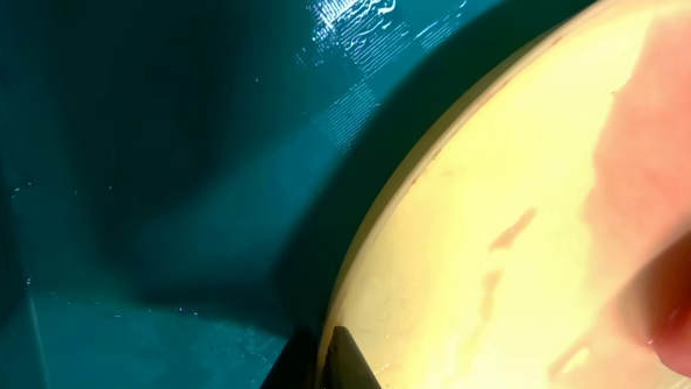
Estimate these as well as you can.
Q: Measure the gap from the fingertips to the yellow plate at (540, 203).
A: approximately 6.9 cm
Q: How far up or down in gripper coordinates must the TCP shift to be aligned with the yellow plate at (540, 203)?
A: 3.0 cm up
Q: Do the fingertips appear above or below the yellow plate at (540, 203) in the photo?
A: below
